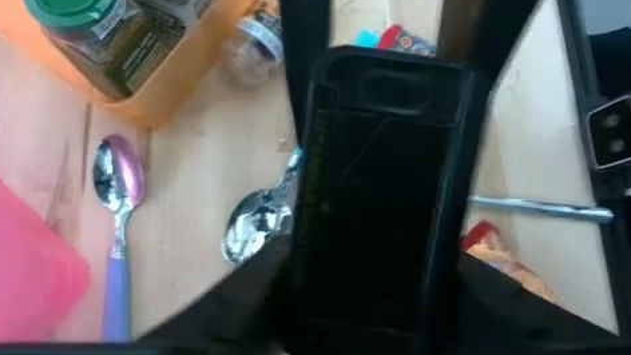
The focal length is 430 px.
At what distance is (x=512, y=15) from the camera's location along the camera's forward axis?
83mm

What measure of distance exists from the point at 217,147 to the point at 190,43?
0.07 meters

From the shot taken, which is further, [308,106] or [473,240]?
[473,240]

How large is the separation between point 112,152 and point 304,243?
0.24 meters

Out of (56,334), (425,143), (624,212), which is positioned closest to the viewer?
(425,143)

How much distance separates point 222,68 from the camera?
314 millimetres

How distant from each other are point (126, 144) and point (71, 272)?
3.56 inches

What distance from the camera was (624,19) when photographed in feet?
1.17

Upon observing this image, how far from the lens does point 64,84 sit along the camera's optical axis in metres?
0.31

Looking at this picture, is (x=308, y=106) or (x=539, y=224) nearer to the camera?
(x=308, y=106)

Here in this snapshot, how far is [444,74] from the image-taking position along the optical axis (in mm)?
71

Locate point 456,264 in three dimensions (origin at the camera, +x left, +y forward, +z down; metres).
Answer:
(-0.025, 0.077, 0.015)

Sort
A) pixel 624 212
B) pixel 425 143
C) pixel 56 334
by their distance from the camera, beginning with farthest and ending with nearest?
pixel 624 212 → pixel 56 334 → pixel 425 143

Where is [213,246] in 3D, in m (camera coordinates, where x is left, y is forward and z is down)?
(0.068, 0.289, 0.046)

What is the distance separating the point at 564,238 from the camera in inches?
12.16

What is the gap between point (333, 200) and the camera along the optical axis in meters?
0.07

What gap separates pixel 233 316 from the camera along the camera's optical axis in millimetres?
65

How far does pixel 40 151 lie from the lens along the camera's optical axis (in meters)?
0.29

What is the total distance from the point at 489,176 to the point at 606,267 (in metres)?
0.10

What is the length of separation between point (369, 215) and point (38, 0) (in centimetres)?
21.2

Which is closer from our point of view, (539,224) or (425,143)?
(425,143)

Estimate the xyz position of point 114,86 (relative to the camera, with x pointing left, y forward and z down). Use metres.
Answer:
(0.118, 0.250, -0.054)

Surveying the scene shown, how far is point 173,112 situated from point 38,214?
111mm
